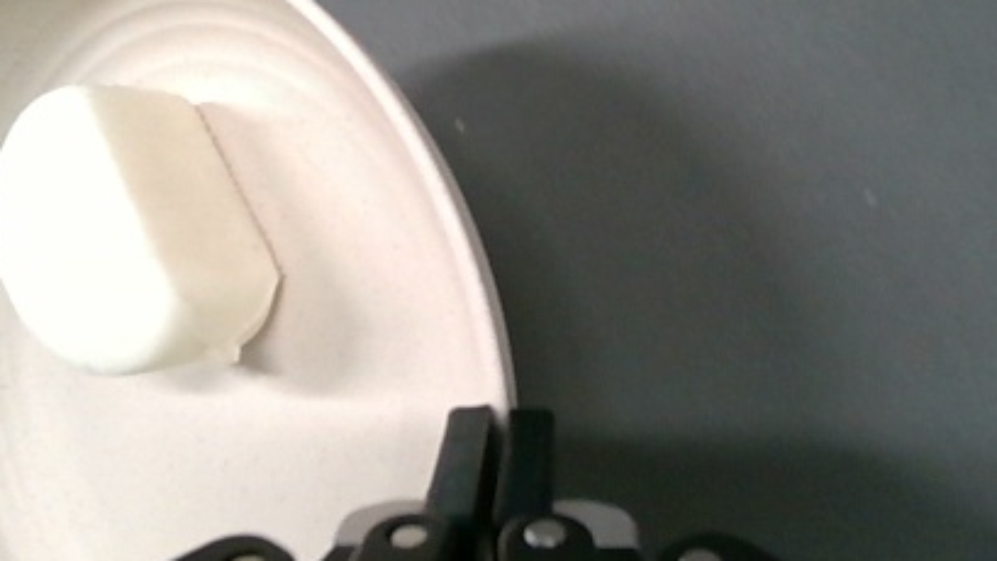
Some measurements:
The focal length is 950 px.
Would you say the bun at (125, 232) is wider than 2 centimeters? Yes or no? yes
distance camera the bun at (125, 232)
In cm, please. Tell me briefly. Somewhere near 18.9 centimeters.
